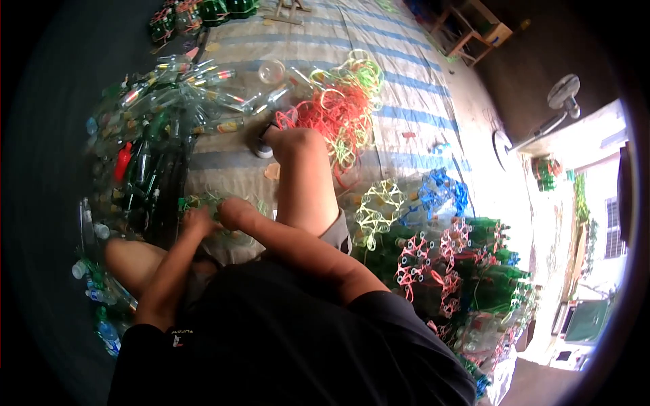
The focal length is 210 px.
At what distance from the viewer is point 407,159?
1025mm

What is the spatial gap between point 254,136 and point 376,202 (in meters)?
0.614

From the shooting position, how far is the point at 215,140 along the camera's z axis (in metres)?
0.876

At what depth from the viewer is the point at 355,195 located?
0.712m

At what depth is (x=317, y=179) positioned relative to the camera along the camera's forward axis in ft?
1.453

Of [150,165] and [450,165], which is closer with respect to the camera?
[150,165]

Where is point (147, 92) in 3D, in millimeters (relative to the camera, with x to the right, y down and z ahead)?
(-868, -530, 709)

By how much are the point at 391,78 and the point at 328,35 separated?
1.711 feet

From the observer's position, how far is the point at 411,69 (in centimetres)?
116.8

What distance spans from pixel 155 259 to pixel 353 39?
5.236ft

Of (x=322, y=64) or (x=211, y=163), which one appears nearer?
(x=211, y=163)

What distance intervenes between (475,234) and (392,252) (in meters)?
0.625

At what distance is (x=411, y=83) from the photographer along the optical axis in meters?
1.146

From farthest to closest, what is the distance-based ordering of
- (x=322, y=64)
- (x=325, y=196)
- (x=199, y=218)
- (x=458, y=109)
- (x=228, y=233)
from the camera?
(x=458, y=109) → (x=322, y=64) → (x=228, y=233) → (x=199, y=218) → (x=325, y=196)

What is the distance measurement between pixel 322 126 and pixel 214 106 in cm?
52.9

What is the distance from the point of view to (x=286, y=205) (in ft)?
1.539

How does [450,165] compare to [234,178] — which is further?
[450,165]

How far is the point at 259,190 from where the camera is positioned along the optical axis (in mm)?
897

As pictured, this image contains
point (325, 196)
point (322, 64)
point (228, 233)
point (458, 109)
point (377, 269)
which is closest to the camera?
point (325, 196)

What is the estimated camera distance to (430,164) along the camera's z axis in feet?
3.439

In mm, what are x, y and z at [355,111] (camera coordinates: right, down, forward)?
(179, -384, 892)

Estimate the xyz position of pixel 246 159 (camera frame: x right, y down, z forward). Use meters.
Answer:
(-0.317, -0.162, 0.897)

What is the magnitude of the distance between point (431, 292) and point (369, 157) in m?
0.719
